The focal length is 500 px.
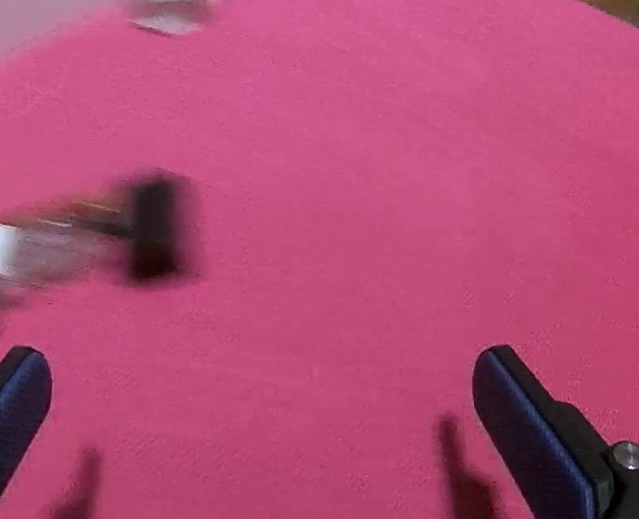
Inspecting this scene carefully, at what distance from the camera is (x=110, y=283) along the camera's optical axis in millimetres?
197

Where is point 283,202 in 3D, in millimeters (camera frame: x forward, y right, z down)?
(215, -16, -25)

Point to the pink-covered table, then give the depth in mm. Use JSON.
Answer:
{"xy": [429, 181], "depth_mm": 212}

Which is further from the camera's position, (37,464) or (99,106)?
(99,106)

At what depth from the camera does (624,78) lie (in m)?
0.238

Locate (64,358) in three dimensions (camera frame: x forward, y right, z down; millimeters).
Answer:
(176, -98, 41)

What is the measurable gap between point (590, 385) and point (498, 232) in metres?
0.071

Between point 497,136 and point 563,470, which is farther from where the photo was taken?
point 497,136

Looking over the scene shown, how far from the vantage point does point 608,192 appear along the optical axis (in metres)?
0.194

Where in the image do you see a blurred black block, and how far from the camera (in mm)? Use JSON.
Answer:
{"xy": [157, 228], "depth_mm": 186}

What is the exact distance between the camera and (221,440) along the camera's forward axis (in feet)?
0.505

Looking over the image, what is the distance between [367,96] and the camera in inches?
9.97

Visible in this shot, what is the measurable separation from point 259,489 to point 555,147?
191mm

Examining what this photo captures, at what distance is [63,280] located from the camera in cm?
19.9

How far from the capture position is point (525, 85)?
0.244 metres

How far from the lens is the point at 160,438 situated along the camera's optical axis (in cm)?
15.5

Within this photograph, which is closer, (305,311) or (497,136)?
(305,311)

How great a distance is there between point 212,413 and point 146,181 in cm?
10.2

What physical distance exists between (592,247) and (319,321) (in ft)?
0.367
